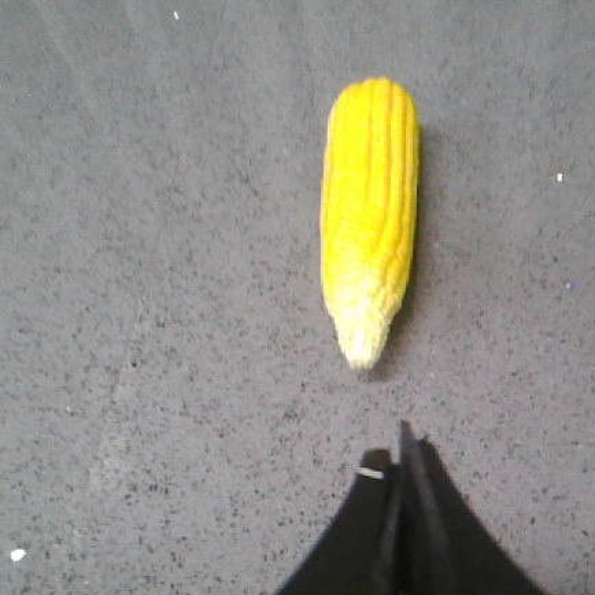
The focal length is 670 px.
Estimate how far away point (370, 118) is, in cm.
36.0
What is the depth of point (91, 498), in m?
0.287
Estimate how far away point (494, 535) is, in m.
0.270
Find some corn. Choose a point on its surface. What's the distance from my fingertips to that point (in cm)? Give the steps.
Where the fingertips would meet: at (407, 498), depth ~ 11.7 cm
Corn: at (372, 156), depth ~ 34.2 cm
Ahead = object depth - fingertip depth = 34.2 - 11.7 = 22.5 cm
Right of the fingertips ~ -1.2 cm
Down from the fingertips ~ -11.1 cm
Total distance = sqrt(ahead**2 + right**2 + down**2) = sqrt(22.5**2 + (-1.2)**2 + (-11.1)**2) = 25.1 cm
